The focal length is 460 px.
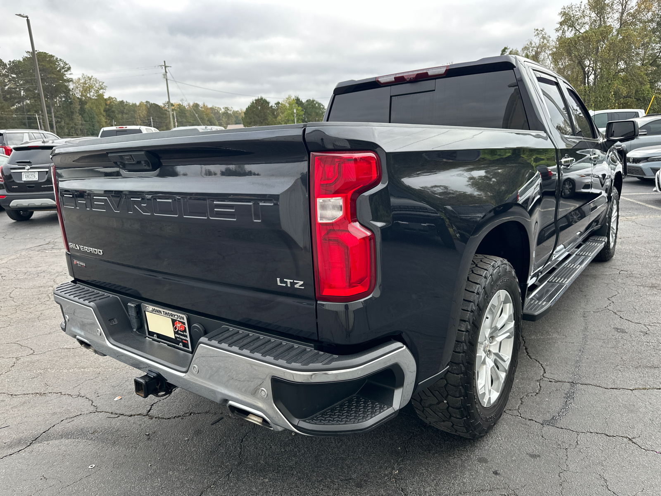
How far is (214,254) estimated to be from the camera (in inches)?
75.0

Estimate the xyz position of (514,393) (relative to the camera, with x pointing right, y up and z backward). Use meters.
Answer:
(1.14, -0.90, -2.84)

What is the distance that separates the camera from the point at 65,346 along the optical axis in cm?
386

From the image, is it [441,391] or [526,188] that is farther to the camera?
[526,188]

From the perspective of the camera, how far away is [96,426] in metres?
2.70

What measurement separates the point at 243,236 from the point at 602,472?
1.96m

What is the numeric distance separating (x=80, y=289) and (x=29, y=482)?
3.25 feet

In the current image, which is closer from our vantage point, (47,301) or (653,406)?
(653,406)

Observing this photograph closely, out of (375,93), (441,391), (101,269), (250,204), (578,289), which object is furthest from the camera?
(578,289)

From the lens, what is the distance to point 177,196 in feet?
6.42

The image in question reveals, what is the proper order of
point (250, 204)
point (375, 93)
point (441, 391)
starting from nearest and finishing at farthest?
point (250, 204), point (441, 391), point (375, 93)

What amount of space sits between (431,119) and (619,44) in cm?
3775

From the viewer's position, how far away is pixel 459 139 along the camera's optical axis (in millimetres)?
2006

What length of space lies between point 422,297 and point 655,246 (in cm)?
598

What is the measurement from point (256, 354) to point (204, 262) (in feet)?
1.67

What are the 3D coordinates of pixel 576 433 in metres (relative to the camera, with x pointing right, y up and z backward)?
(1.30, -0.98, -2.42)

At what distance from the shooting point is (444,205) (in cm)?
185

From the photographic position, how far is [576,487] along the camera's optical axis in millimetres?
2039

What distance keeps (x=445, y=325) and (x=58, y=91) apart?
291 feet

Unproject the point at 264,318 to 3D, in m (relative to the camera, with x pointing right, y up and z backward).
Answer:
(-0.26, -0.28, -1.83)

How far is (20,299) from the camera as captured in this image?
16.8 feet

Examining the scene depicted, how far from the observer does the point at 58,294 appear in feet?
8.45

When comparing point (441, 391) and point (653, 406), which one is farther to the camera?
point (653, 406)
